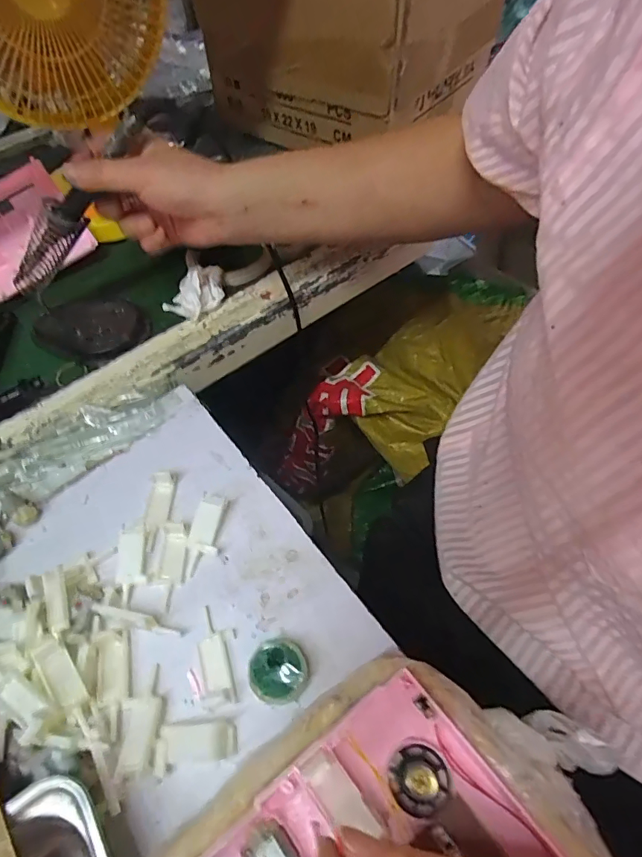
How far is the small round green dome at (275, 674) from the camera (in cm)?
27.8
